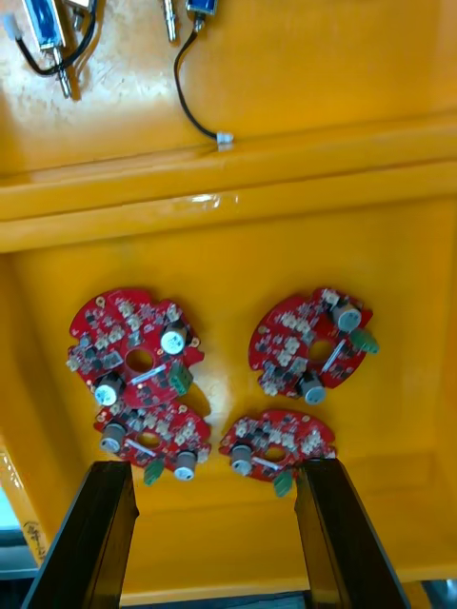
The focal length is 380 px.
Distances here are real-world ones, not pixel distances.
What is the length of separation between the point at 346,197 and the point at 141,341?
15.9 cm

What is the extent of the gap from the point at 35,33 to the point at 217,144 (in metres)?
0.11

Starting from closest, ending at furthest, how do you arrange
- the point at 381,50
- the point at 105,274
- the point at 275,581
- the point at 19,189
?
the point at 19,189
the point at 381,50
the point at 105,274
the point at 275,581

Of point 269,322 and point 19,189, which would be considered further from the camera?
point 269,322

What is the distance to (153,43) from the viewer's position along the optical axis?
0.674ft

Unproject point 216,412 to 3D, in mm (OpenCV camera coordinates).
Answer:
(-2, 94, 300)

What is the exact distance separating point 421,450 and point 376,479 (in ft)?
0.15

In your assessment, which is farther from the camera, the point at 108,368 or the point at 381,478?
the point at 381,478

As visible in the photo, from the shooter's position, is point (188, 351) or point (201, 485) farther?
point (201, 485)

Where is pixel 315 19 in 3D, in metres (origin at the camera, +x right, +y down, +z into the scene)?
(0.052, -0.151, 0.202)

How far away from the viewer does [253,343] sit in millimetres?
260

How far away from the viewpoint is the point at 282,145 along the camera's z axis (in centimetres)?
17.9

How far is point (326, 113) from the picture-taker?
0.22 m

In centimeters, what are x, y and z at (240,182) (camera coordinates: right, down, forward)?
(1.0, -5.2, 17.2)

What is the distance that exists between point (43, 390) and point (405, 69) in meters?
0.32

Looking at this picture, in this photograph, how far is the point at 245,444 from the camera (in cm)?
30.2

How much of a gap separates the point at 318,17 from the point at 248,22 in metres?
0.04

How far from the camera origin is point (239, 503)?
34.1cm

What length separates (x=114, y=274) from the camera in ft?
0.83

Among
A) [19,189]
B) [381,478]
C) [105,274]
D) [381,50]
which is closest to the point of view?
[19,189]

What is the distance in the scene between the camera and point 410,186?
17.3 cm

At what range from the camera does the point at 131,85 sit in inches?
8.38

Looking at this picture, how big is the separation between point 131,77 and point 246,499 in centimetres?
34.4
